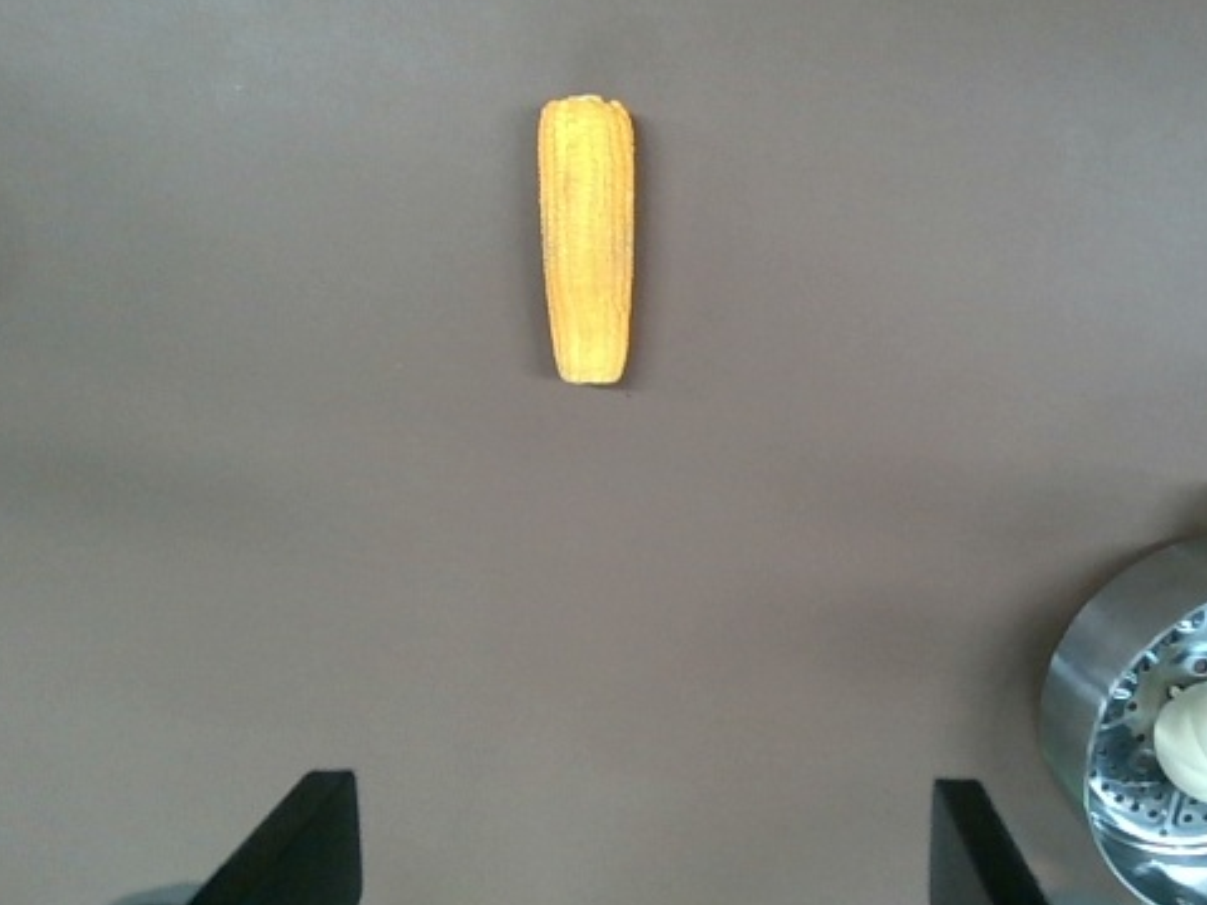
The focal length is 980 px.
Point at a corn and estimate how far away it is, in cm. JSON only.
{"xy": [587, 134], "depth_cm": 50.4}
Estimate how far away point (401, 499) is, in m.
0.593
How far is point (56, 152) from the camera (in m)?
0.537
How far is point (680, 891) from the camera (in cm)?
66.7
